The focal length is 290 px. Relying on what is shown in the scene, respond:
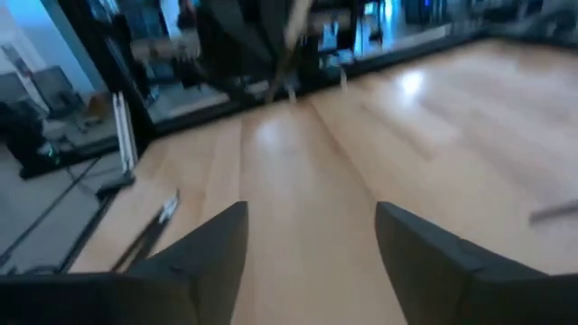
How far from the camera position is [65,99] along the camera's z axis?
12.541 feet

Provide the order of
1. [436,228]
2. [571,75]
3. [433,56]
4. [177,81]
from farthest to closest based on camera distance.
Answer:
[433,56]
[571,75]
[177,81]
[436,228]

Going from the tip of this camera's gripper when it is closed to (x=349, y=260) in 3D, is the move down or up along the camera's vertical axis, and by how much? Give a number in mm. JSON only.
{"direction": "down", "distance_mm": 58}

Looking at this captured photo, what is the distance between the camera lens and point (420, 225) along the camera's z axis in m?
0.085

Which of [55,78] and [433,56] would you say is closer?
[433,56]

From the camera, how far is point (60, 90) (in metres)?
3.771

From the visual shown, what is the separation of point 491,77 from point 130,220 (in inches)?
21.66

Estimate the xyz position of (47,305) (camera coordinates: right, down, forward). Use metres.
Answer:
(-0.029, 0.017, 0.035)

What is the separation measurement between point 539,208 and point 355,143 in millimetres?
198

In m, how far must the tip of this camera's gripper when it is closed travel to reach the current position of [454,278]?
0.053

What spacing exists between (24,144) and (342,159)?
2.028ft

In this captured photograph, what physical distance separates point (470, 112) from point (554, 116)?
0.079 m

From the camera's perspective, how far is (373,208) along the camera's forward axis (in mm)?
274

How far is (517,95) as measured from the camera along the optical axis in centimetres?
37.5

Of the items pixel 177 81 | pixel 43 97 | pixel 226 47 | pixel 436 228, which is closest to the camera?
pixel 436 228

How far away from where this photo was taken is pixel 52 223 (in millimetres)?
428

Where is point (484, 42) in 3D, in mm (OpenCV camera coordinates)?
(390, -239, 570)

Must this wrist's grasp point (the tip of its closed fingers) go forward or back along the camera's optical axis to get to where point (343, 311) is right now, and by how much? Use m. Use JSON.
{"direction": "forward", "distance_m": 0.089}

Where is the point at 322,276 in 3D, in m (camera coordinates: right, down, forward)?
(0.028, 0.087, 0.226)

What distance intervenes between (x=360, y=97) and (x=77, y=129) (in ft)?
14.884

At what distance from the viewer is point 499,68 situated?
45.7 centimetres

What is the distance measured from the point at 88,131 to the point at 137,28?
175.19 inches

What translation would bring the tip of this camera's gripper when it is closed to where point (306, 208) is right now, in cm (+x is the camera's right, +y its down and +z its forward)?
(1.0, 2.7, 18.9)

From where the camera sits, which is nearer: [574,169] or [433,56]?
[574,169]

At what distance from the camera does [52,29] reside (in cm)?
390.0

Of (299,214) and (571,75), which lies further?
(571,75)

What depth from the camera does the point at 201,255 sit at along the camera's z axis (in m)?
0.065
